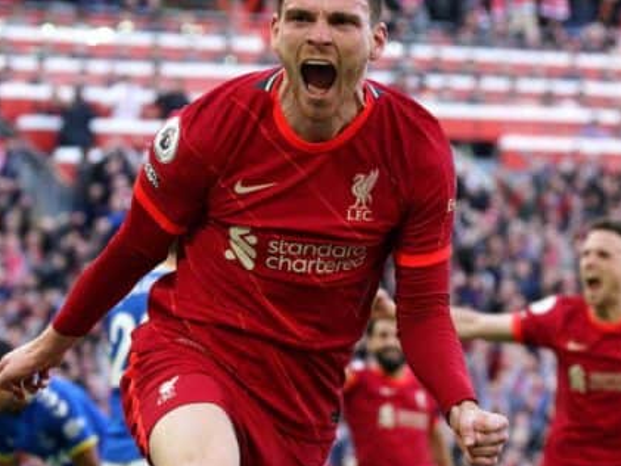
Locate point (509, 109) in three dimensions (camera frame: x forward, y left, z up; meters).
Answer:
(29.38, -2.89, 1.79)

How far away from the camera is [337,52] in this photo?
19.7 ft

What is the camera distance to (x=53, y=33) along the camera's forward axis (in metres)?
27.5

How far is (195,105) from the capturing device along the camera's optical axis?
623cm

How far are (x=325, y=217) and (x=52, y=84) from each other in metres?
19.8

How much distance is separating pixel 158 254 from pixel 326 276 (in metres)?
0.53

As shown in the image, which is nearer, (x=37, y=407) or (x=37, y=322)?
(x=37, y=407)

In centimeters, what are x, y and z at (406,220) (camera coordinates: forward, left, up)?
(635, -30, 4)

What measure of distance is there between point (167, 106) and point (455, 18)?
9.85m

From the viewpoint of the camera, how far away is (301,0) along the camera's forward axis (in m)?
6.03

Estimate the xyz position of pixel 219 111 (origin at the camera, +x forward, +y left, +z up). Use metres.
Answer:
(6.25, 0.28, 0.38)

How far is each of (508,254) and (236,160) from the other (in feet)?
54.4

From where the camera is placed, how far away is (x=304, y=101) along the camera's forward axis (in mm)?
6111

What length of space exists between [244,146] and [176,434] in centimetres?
96

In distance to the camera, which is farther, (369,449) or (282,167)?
(369,449)

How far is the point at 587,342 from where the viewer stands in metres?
9.91

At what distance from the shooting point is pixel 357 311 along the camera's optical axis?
646 cm

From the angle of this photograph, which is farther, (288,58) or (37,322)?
(37,322)

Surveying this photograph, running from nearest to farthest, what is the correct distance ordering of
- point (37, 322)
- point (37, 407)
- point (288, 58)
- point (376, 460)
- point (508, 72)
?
point (288, 58), point (37, 407), point (376, 460), point (37, 322), point (508, 72)

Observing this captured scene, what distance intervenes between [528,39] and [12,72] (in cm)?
951

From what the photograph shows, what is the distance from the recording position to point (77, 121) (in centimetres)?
2381

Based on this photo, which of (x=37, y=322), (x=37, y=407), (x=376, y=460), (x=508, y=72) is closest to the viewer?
(x=37, y=407)

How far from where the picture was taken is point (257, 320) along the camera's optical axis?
20.6ft
